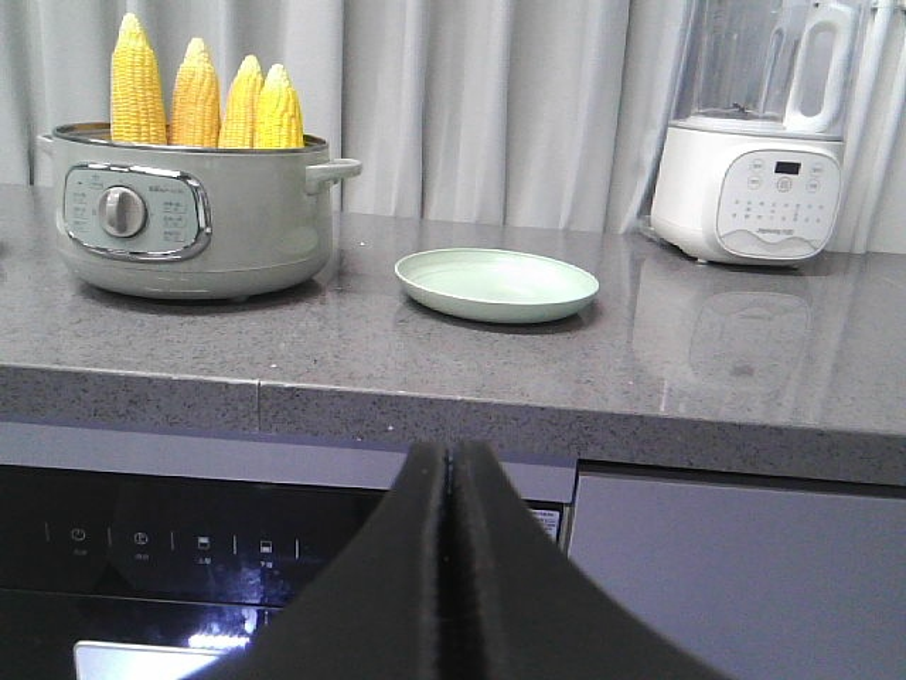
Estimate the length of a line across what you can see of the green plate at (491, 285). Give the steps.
True span ≈ 19.1 cm
Edges: (400, 279), (596, 292)
Apparent span = √((596 - 400)² + (292 - 279)²) = 196 px
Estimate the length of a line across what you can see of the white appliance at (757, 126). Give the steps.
True span ≈ 21.5 cm
Edges: (674, 116), (841, 138)
Apparent span = √((841 - 674)² + (138 - 116)²) = 168 px
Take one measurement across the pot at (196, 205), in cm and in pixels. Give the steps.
True span ≈ 12.5 cm
Edges: (192, 298), (200, 148)
Apparent span = √((200 - 192)² + (298 - 148)²) = 150 px
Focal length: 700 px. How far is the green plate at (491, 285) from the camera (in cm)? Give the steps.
Distance = focal length × true span / apparent span = 700 × 19.1 / 196 = 68.2 cm
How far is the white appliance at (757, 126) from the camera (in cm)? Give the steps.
Distance = focal length × true span / apparent span = 700 × 21.5 / 168 = 89.6 cm
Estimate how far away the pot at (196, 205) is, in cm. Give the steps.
Distance = focal length × true span / apparent span = 700 × 12.5 / 150 = 58.3 cm
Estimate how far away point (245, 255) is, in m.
0.59
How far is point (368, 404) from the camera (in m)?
0.49
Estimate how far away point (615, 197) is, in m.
1.09
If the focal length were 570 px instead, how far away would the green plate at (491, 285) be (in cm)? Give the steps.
Distance = focal length × true span / apparent span = 570 × 19.1 / 196 = 55.5 cm
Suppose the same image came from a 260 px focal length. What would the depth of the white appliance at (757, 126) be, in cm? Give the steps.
Distance = focal length × true span / apparent span = 260 × 21.5 / 168 = 33.3 cm
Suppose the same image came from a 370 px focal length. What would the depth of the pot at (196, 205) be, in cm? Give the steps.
Distance = focal length × true span / apparent span = 370 × 12.5 / 150 = 30.8 cm
